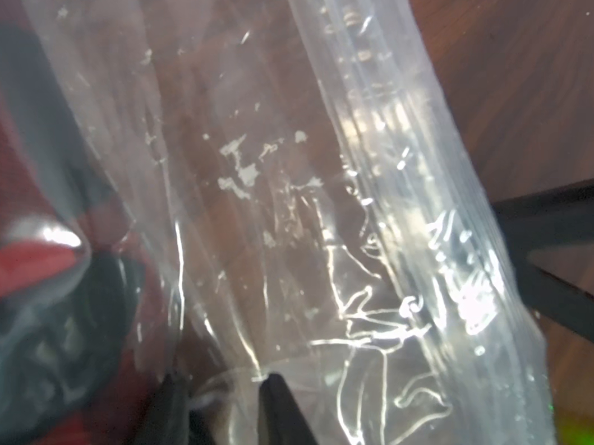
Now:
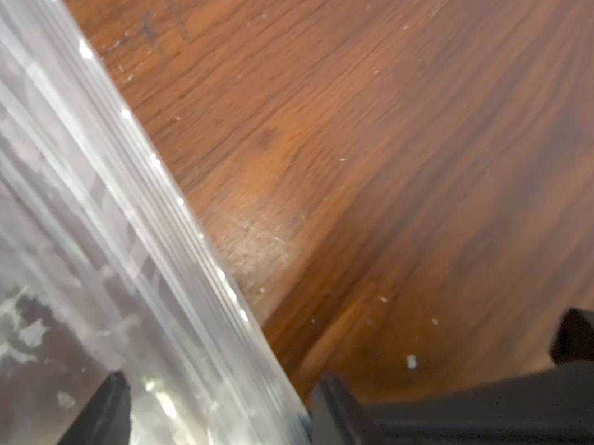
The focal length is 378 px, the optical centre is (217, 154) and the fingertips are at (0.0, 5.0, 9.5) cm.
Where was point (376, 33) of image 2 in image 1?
[461, 6]
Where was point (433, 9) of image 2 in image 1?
[493, 0]
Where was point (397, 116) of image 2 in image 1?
[480, 68]
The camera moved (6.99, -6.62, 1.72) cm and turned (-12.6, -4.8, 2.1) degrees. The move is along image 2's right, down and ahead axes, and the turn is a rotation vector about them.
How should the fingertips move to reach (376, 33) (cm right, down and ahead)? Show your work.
In image 1: (461, 6)
Lens distortion: small
With the camera's turn undone = (461, 6) rotated by (12.6, 4.8, -2.1) degrees = (537, -127)
Disparity in x = 537 - 376 = 161 px
Pixels from centre = 537 - 217 = 320 px
Depth = (focal length * move right - pixels from centre * move ahead) / disparity = (378 * 6.99 - 320 * 1.72) / 161 = (2642.22 - 550.4) / 161 = 2091.82 / 161 = 13.0 cm
Right of the camera ≈ 5.5 cm
Down from the camera ≈ -3.9 cm
From the fingertips = (right, down, depth) - fingertips = (5.5, -3.9, 13.0) - (0.0, 5.0, 9.5) = (5.5, -8.9, 3.5) cm
Would the fingertips close on that exact spot? no
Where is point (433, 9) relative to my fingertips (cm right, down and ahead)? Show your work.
In image 1: (493, 0)
Lens distortion: small
With the camera's turn undone = (493, 0) rotated by (12.6, 4.8, -2.1) degrees = (580, -139)
Disparity in y = -139 - 9 = -148 px
Pixels from centre = -139 - 154 = -293 px
Depth = (focal length * move down - pixels from centre * move ahead) / disparity = (378 * (-6.62) - (-293) * 1.72) / (-148) = (-2502.36 - (-503.96)) / (-148) = -1998.4 / (-148) = 13.5 cm
Right of the camera ≈ 7.8 cm
Down from the camera ≈ -4.9 cm
From the fingertips = (right, down, depth) - fingertips = (7.8, -4.9, 13.5) - (0.0, 5.0, 9.5) = (7.8, -9.9, 4.0) cm
Would the fingertips close on that exact spot? no
